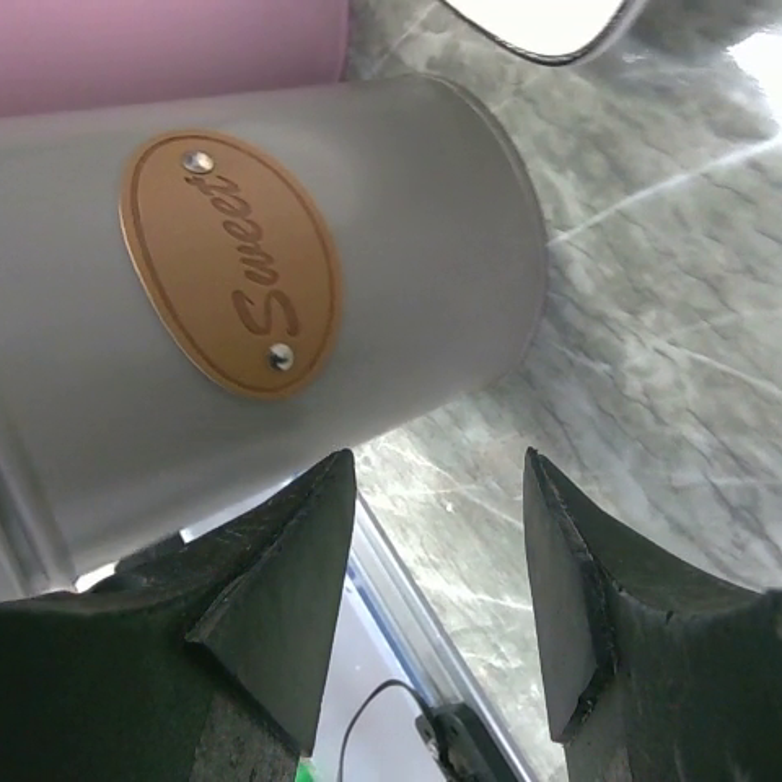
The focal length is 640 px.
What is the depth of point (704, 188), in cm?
14.0
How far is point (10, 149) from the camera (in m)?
0.120
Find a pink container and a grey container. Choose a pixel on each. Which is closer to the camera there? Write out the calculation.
Pink container: pixel (2, 57), depth ≈ 16.0 cm
Grey container: pixel (82, 443), depth ≈ 11.8 cm
Comparison: 11.8 < 16.0
Closer: grey container
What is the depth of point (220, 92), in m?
0.200
